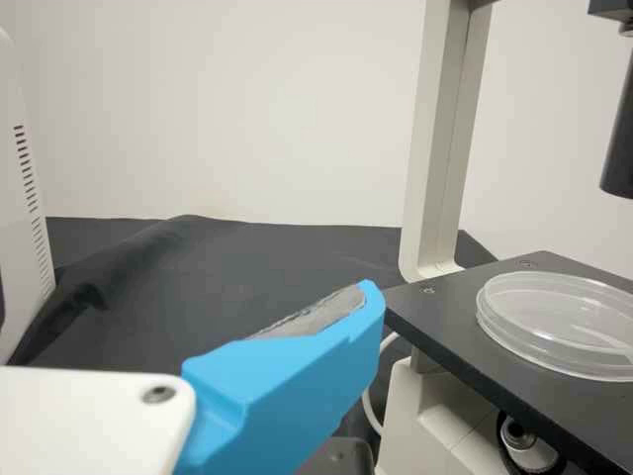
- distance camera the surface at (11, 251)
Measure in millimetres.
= 468
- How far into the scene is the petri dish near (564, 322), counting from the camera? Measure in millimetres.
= 231
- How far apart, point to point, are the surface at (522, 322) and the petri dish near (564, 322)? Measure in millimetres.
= 21
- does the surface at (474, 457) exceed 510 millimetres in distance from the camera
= nope
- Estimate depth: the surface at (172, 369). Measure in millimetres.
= 473
